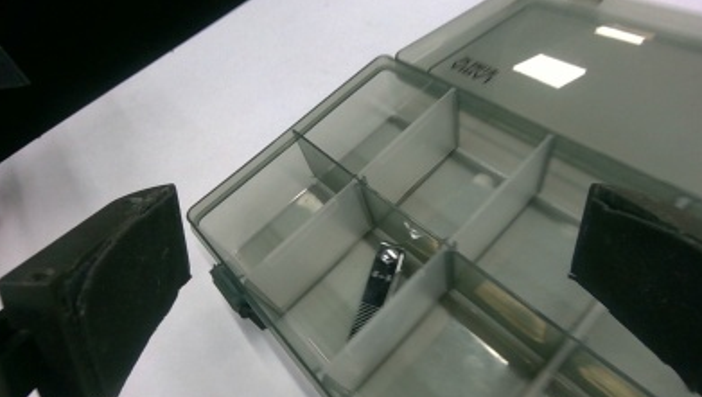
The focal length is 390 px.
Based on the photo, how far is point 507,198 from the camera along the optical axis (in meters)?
0.155

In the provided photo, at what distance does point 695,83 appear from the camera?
0.198m

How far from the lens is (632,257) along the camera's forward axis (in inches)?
2.95

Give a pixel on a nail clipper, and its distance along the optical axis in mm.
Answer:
(377, 286), 173 mm

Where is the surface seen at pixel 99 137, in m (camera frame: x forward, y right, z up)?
(0.297, -0.192, 0.047)

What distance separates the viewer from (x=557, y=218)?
0.177 metres

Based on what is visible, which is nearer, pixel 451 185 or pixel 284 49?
pixel 451 185

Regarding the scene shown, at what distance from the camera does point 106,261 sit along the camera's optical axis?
6.3cm

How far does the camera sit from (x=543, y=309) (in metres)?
0.158

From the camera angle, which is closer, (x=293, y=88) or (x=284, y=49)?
(x=293, y=88)

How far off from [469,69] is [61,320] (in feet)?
0.794

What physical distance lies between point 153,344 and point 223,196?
0.083 meters

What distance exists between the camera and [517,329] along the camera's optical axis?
0.476ft

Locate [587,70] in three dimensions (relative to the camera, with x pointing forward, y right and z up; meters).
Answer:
(0.220, 0.134, 0.072)

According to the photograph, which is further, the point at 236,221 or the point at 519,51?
the point at 519,51

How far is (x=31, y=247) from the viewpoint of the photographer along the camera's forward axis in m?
0.246

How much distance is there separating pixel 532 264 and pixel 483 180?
0.160 ft

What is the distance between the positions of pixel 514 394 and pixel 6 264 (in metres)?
0.296
